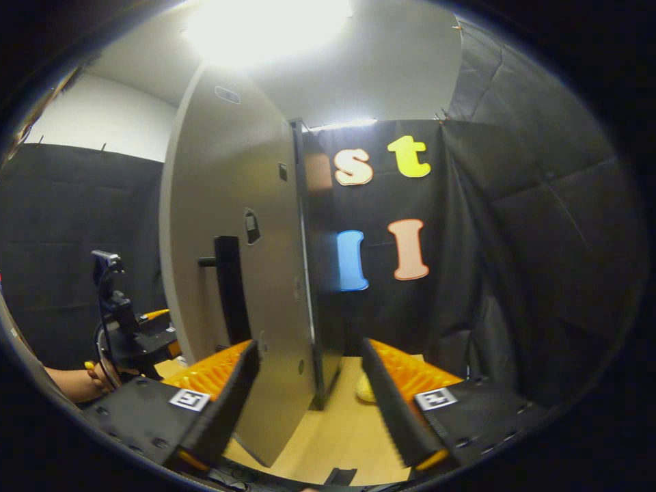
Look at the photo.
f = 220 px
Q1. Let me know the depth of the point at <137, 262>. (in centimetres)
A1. about 79.6 cm

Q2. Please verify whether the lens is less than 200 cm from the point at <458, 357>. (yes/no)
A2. yes

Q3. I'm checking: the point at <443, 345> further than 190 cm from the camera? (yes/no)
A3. no

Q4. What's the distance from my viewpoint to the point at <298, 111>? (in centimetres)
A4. about 107.6 cm

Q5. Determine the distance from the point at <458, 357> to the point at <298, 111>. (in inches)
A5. about 67.0 in

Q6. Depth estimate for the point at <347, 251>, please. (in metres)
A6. about 0.952 m

